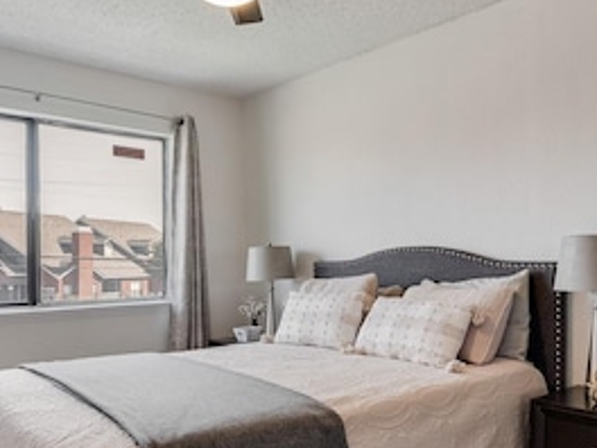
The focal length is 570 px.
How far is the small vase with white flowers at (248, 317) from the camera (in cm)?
457.2
